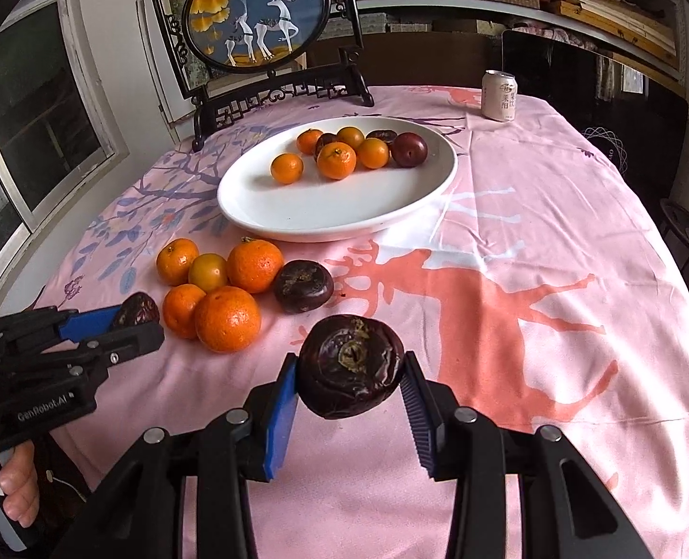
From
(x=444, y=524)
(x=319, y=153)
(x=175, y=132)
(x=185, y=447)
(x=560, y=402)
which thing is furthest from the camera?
(x=175, y=132)

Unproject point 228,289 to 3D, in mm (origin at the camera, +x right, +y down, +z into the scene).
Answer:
(-77, 7, 185)

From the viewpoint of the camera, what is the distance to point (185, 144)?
56.6 cm

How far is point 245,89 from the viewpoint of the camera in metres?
0.511

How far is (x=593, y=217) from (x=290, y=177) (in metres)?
0.328

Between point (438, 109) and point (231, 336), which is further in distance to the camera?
point (438, 109)

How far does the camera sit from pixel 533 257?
0.659ft

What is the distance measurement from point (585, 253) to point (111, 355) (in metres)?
0.343

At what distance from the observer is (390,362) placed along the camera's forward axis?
4.19 inches

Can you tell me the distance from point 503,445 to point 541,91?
4.119 feet

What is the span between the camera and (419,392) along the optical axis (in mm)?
88

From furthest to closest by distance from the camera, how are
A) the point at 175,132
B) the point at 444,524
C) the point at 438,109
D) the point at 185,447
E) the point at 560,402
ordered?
1. the point at 175,132
2. the point at 438,109
3. the point at 560,402
4. the point at 444,524
5. the point at 185,447

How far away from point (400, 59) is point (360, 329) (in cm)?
125.4

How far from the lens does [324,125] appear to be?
0.372m

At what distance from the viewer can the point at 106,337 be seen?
0.111 meters

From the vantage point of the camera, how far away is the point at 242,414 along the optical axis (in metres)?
0.075

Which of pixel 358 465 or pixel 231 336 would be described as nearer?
pixel 358 465

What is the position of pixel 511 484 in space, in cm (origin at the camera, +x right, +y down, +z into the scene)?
(8.7, 10.7, 10.7)

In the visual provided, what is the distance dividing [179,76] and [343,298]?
628 mm

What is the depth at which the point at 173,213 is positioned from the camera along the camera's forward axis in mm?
348

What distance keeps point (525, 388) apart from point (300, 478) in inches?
5.33

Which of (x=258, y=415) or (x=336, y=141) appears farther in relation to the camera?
(x=336, y=141)

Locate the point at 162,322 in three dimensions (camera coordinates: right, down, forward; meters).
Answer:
(-0.159, 0.036, 0.219)
